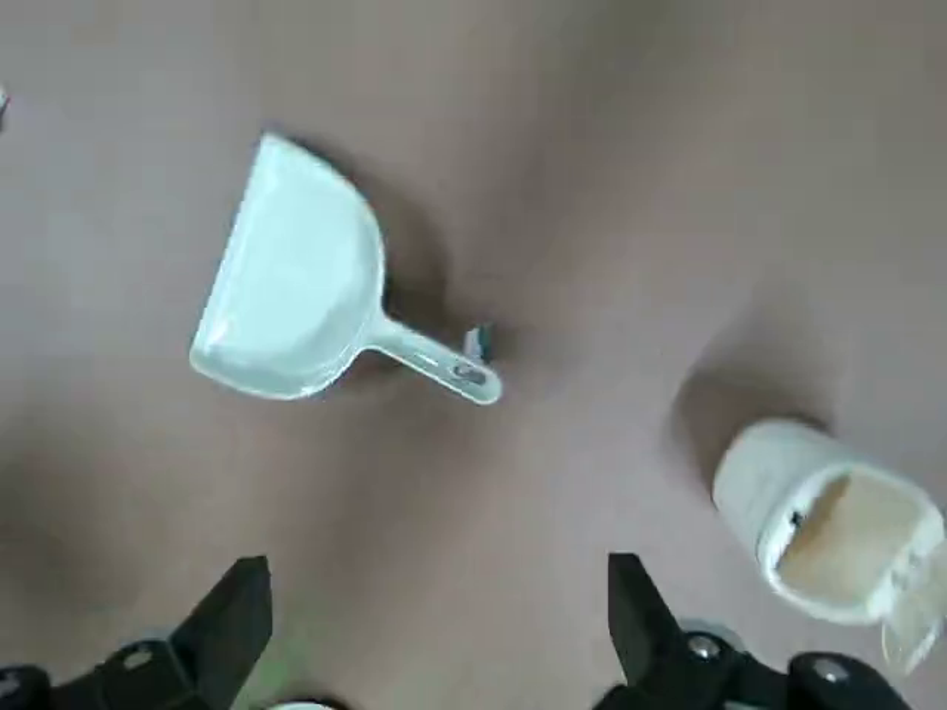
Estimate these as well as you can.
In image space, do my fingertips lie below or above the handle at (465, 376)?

below

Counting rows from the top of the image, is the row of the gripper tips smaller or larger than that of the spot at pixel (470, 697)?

smaller

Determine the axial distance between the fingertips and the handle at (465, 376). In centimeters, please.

33.6cm

